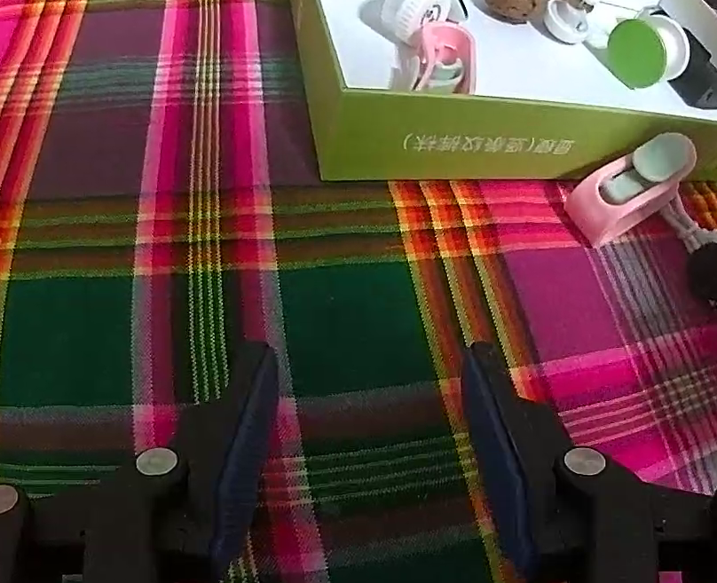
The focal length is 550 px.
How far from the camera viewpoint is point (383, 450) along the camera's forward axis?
0.413 feet

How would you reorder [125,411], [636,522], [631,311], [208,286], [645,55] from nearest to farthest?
[636,522], [125,411], [208,286], [631,311], [645,55]

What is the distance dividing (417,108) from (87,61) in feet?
0.420

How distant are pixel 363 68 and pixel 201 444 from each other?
0.504 ft

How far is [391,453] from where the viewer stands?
12.6 centimetres

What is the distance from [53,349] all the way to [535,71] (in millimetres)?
210

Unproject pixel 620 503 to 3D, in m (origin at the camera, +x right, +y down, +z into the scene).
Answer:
(0.038, 0.032, 0.069)

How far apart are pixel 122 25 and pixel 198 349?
14.4cm

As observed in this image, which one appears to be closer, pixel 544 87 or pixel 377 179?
pixel 377 179

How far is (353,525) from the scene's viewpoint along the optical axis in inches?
4.55

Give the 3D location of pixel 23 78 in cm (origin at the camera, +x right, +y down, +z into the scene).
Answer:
(-12.6, -7.4, 16.4)

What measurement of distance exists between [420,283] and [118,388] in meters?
0.084

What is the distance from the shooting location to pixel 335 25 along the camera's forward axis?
203 millimetres

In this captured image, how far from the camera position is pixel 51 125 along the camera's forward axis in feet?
0.511

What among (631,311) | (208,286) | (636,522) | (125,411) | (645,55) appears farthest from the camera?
(645,55)

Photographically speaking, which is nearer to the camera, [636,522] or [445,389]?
[636,522]

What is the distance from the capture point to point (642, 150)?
0.157 meters

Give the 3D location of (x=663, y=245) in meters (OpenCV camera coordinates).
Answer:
(0.111, -0.014, 0.177)

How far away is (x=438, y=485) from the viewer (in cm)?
12.4

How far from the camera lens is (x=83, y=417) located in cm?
11.6

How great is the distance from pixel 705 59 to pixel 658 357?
0.587 ft

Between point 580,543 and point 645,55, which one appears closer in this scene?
point 580,543

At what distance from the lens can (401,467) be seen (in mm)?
125
